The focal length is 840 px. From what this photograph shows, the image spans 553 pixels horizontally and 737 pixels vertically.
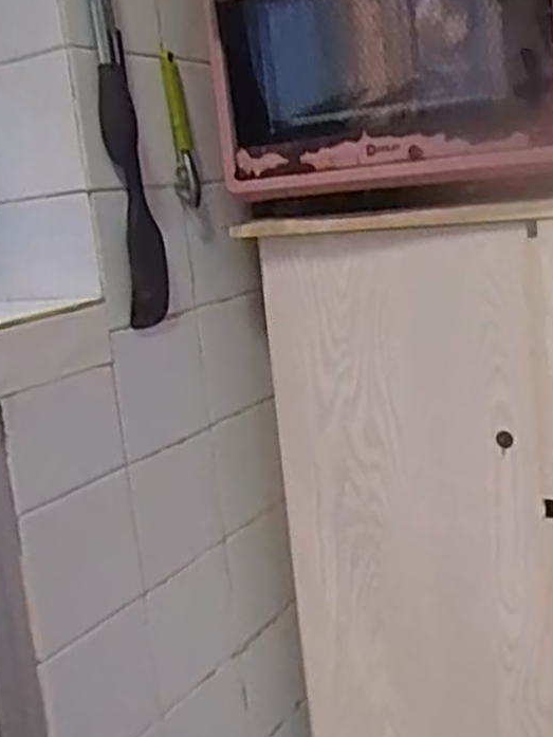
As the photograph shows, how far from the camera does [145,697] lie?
3.173 feet

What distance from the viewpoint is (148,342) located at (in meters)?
0.96

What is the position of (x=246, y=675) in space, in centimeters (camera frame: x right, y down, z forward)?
(-3.8, 39.4, 112.5)

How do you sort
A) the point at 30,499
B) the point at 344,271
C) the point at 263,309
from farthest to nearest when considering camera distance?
the point at 263,309, the point at 344,271, the point at 30,499

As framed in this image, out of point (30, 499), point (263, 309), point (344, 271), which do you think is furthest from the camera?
point (263, 309)

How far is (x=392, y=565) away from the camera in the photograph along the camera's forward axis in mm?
1032

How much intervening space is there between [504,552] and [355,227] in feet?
1.29

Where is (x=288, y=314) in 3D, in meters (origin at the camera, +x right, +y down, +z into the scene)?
(0.014, -0.067, 1.030)

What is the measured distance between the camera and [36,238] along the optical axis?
3.248ft

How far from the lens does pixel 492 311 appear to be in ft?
2.86

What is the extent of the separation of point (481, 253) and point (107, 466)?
0.46 m

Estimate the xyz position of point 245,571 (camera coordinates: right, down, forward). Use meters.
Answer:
(-0.039, 0.261, 1.116)

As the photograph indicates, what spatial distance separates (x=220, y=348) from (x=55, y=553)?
32.0 centimetres

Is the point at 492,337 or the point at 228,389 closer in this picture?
the point at 492,337

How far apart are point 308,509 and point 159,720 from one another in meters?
0.29

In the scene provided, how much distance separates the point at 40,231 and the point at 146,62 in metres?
0.23

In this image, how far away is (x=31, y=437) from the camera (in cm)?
83.6

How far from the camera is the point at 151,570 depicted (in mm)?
981

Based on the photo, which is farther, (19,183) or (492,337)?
(19,183)

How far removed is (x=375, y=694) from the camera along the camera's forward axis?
1086mm

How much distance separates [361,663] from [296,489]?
232mm

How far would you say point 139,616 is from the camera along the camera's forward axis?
0.96 metres
